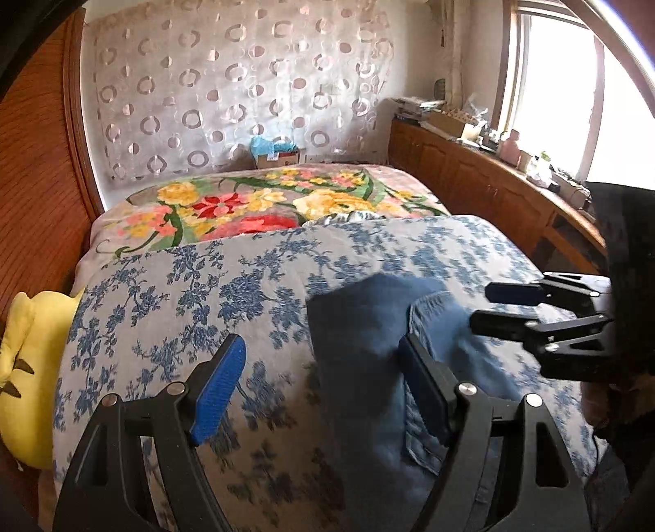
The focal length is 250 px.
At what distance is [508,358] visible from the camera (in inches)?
7.92

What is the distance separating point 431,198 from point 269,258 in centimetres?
103.5

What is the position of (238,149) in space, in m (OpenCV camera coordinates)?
(-0.604, -0.915, 1.614)

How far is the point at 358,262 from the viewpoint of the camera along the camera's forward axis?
29.0cm

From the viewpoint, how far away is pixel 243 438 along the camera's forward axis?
0.147 meters

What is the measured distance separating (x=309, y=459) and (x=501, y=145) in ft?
6.080

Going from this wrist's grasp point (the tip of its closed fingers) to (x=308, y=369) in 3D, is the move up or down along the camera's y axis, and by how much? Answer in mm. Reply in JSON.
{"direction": "down", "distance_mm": 40}

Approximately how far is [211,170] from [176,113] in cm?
53.2

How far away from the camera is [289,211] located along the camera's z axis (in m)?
0.866

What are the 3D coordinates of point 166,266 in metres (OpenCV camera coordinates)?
(-0.187, -0.011, 0.264)

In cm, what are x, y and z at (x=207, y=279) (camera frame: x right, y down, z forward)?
(-12.3, 0.4, 25.6)

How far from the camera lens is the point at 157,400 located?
62mm

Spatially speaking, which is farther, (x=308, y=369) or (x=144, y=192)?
(x=144, y=192)

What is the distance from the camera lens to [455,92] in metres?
1.348

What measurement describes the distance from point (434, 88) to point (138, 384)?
2.502 meters

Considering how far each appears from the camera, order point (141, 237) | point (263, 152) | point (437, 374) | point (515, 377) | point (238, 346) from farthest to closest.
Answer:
1. point (263, 152)
2. point (141, 237)
3. point (515, 377)
4. point (238, 346)
5. point (437, 374)

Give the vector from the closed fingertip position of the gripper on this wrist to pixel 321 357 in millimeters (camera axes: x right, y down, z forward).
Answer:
(1, 16, 20)

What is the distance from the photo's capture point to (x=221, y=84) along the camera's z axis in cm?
123.3

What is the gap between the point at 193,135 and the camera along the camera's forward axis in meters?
1.407

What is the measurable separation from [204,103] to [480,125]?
74.57 inches

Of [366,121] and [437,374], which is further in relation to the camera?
[366,121]

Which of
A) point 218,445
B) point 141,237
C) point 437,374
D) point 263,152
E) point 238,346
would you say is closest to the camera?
point 437,374

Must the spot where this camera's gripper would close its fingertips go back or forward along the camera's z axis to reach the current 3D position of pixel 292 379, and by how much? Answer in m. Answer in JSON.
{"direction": "forward", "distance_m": 0.056}

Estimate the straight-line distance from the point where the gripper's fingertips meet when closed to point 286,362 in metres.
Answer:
0.080

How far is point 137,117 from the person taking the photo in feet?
3.724

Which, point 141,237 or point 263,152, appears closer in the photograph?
point 141,237

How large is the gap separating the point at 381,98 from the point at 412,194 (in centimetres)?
115.3
